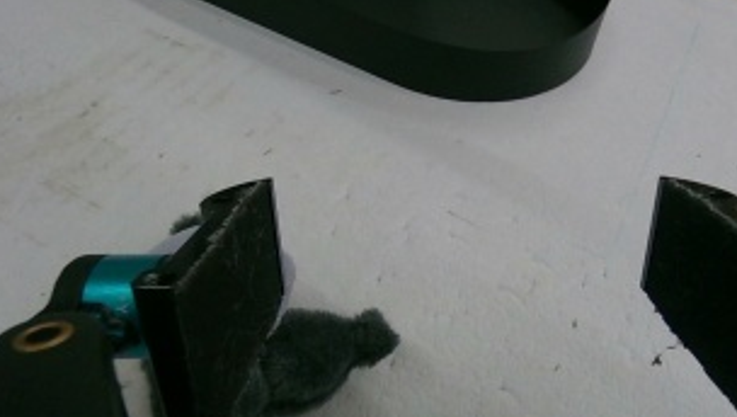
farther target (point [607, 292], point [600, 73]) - Point [600, 73].
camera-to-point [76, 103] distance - 26 cm.
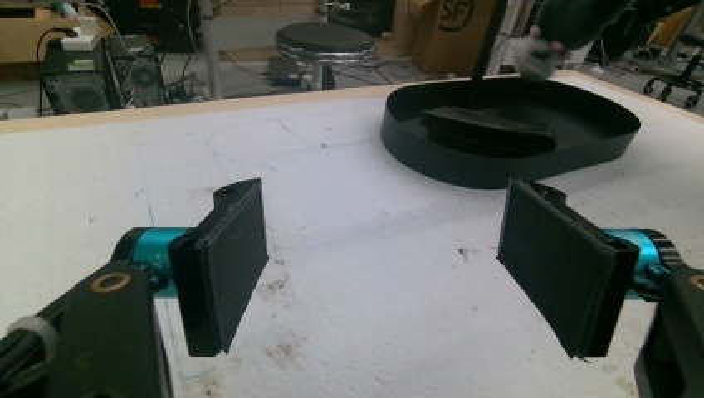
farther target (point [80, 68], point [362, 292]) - Point [80, 68].
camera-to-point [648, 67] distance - 321 cm.
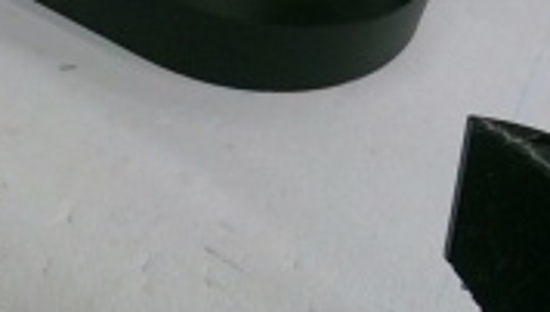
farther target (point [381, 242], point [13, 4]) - Point [13, 4].
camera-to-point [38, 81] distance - 23 cm.
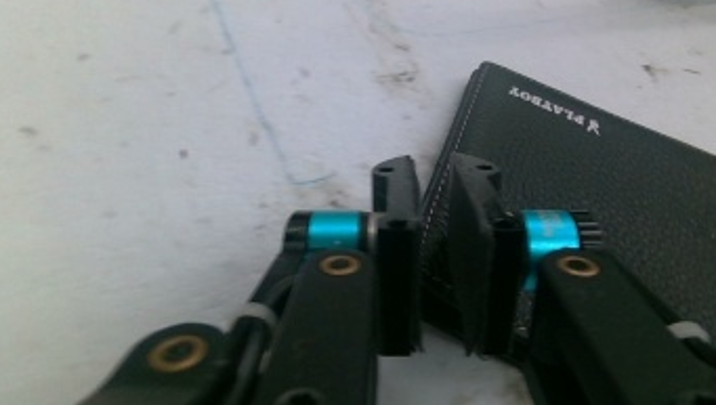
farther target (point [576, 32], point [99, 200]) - Point [576, 32].
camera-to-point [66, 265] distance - 11 cm.
